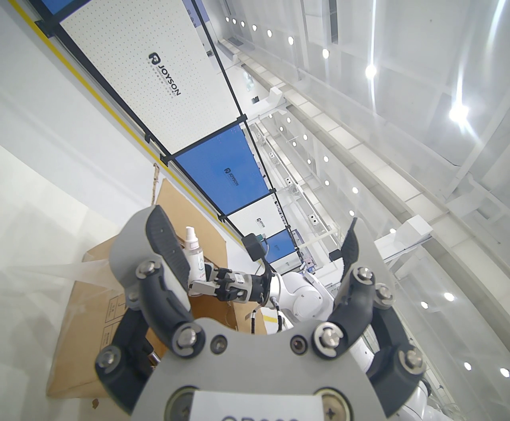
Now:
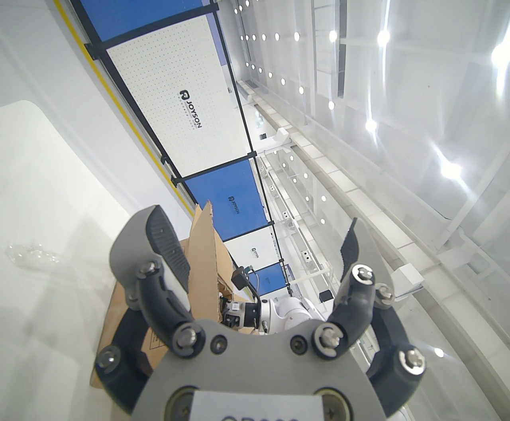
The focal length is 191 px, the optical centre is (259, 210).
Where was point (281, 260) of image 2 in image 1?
[288, 226]
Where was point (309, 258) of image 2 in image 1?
[316, 221]
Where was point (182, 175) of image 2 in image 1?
[171, 152]
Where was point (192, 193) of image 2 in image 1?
[185, 170]
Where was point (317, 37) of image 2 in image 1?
out of view
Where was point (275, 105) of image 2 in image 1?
[264, 61]
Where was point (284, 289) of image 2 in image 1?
[294, 254]
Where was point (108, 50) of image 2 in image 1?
[62, 23]
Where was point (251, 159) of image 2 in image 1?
[242, 125]
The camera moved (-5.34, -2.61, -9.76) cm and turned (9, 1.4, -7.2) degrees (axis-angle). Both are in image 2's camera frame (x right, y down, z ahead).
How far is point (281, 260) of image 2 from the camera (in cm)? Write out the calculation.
In image 1: (288, 226)
Lens distortion: small
Corrected for the turn = (288, 226) rotated by (-9, -1.4, 7.2) degrees = (280, 260)
Shift in x = 280 - 281 = -1 px, too small to triangulate
Depth: about 455.4 cm
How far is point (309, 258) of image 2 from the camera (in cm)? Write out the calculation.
In image 1: (316, 221)
Lens distortion: small
Corrected for the turn = (316, 221) rotated by (-9, -1.4, 7.2) degrees = (309, 258)
Shift in x = 309 - 309 = 0 px, too small to triangulate
Depth: about 894.8 cm
